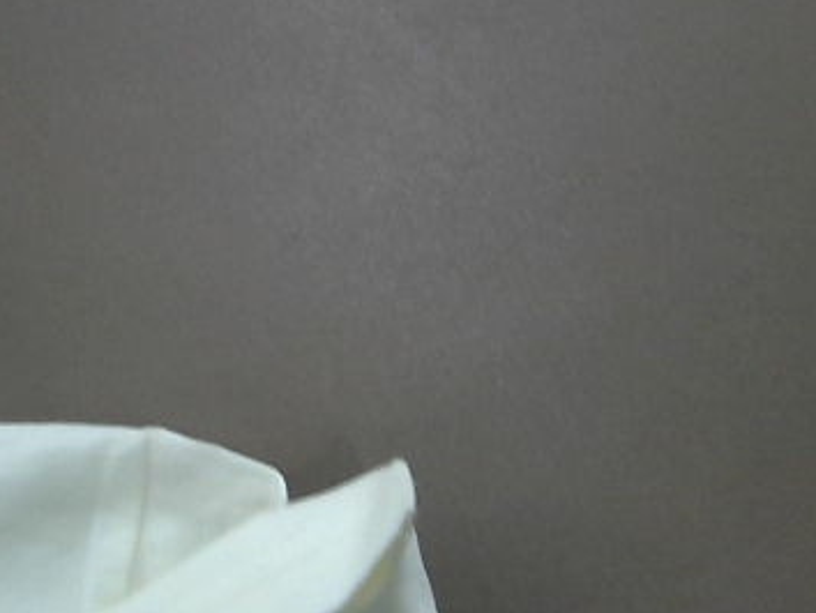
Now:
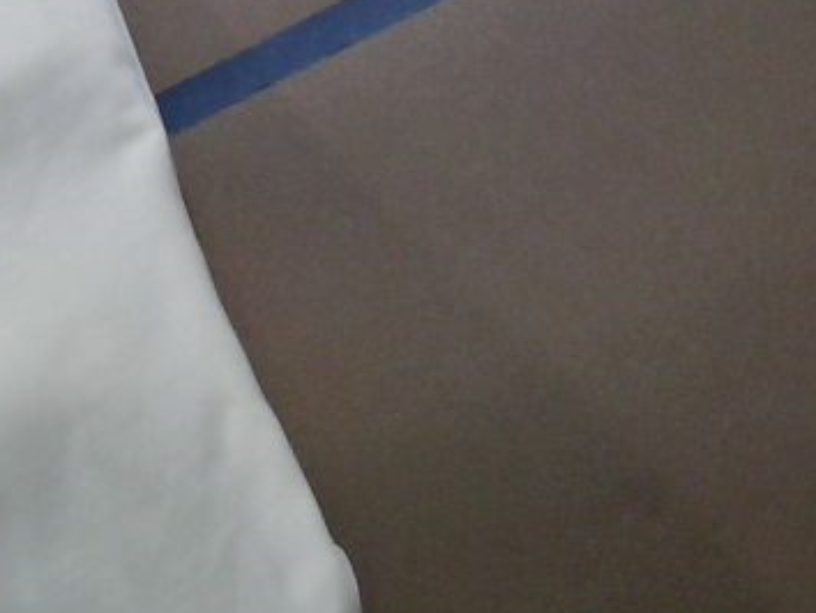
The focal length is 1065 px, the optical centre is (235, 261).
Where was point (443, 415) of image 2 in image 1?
out of view
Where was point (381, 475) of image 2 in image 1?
out of view
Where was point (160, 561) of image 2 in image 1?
out of view
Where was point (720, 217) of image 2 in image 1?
out of view
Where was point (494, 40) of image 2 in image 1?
out of view
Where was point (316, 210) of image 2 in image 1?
out of view
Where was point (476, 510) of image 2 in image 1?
out of view
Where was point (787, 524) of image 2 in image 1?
out of view
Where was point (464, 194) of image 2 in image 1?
out of view
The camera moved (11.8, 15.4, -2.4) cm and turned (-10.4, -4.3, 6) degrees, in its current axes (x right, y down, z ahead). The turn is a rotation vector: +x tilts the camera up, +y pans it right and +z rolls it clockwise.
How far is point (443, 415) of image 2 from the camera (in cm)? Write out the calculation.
Same point in image 1: out of view, so can't triangulate
Estimated depth ≈ 19.8 cm
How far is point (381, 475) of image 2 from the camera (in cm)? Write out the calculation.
Same point in image 1: out of view, so can't triangulate
Estimated depth ≈ 19.9 cm
